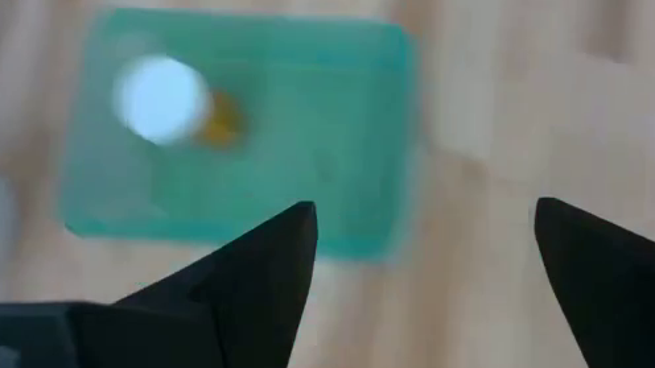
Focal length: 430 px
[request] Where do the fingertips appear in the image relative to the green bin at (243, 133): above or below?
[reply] below
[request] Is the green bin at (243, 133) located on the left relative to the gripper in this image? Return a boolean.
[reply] true
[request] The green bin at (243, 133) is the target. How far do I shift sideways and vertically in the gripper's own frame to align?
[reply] 107 millimeters left / 38 millimeters down
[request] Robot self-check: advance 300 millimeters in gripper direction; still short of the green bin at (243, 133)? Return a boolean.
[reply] false
